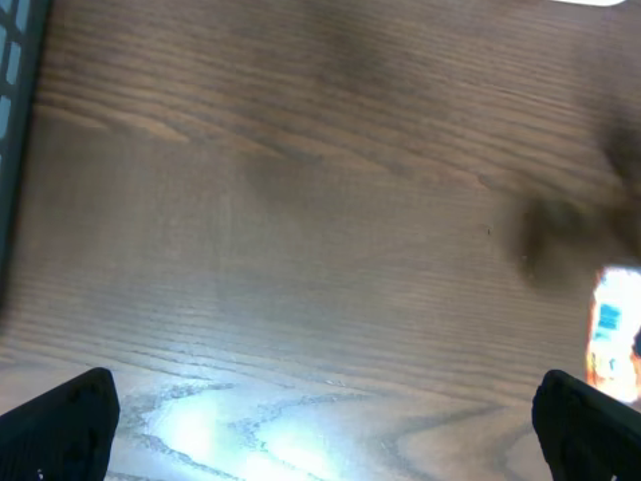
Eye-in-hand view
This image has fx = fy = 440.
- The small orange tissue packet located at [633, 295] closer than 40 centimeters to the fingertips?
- yes
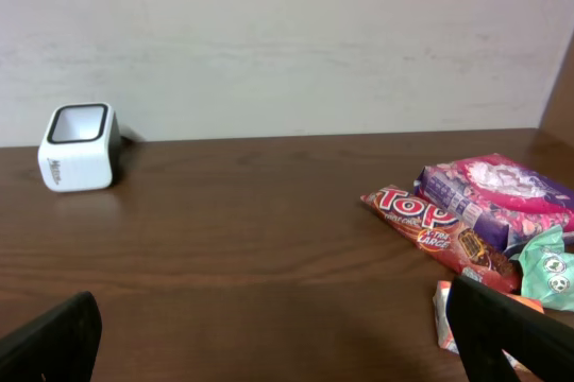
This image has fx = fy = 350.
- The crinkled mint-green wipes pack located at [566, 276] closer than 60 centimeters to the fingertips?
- yes
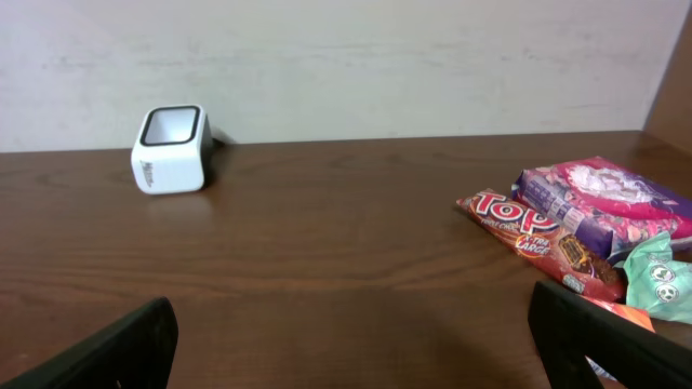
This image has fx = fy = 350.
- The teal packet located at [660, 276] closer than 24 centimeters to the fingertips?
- no
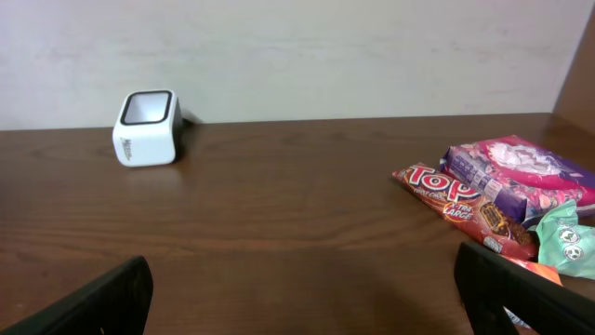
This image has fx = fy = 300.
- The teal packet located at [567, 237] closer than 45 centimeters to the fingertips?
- yes
